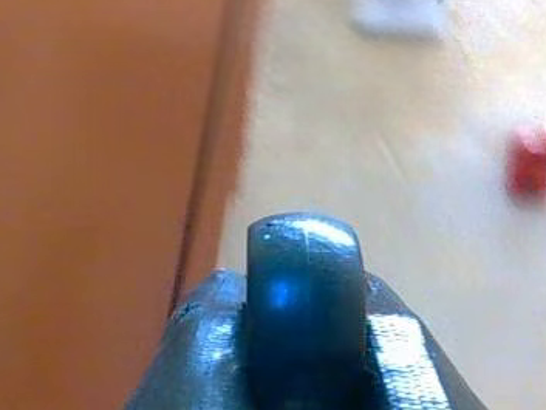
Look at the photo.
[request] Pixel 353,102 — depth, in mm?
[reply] ~604mm
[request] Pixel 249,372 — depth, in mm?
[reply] ~66mm
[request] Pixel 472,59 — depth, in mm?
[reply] ~608mm
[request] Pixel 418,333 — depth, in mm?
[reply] ~73mm
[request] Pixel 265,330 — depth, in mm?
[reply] ~67mm
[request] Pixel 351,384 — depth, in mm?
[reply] ~67mm
